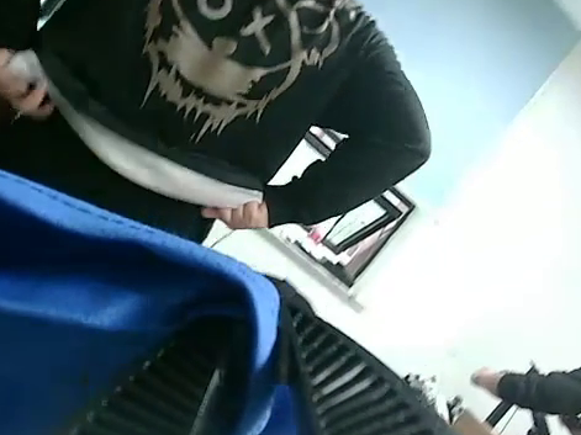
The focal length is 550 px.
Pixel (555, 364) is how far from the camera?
294.9 cm
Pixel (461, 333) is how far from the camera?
282.5 cm
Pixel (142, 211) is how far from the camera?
93.2 cm
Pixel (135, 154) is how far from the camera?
87.8 cm
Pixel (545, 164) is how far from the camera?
280.1 cm
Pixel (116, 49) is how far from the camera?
84.4 cm
